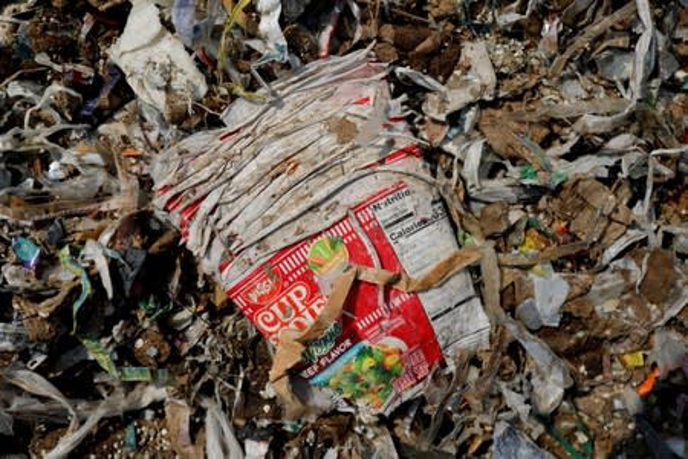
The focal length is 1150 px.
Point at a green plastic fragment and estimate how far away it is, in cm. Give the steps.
Location: (83, 279)
Edge pixels: (68, 245), (75, 332)
Size in pixels = √((75 - 68)² + (332 - 245)²) = 87 px
Physical size ≈ 5.0 cm
Distance from the camera = focal length · physical size / size in pixels = 1150 · 5.0 / 87 = 66.1 cm
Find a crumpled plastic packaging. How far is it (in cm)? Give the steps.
Location: (327, 231)
Edge pixels: (239, 100), (425, 375)
Size in pixels = √((425 - 239)² + (375 - 100)²) = 332 px
Physical size ≈ 18.9 cm
Distance from the camera = focal length · physical size / size in pixels = 1150 · 18.9 / 332 = 65.5 cm
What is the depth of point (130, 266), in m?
0.659
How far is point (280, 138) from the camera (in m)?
0.664
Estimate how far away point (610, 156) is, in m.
0.672
